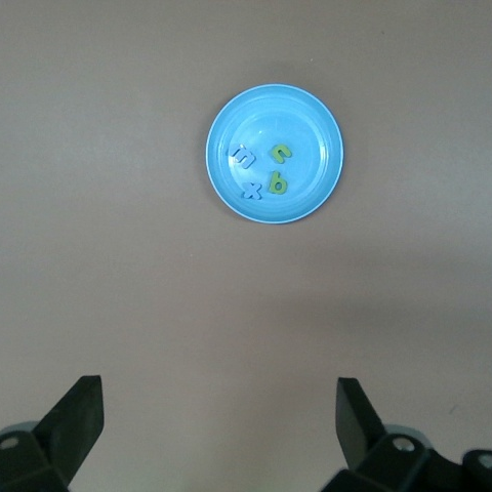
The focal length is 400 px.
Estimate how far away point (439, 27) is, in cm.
57.5
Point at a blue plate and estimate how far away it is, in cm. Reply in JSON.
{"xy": [274, 142], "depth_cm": 59.5}
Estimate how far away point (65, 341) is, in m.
0.65
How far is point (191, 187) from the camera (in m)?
0.61
